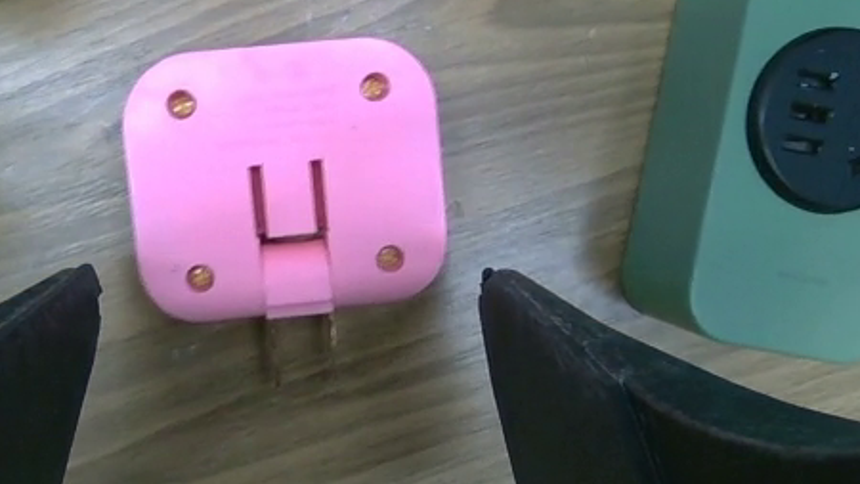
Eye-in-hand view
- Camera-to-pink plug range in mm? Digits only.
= 153
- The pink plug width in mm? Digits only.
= 64
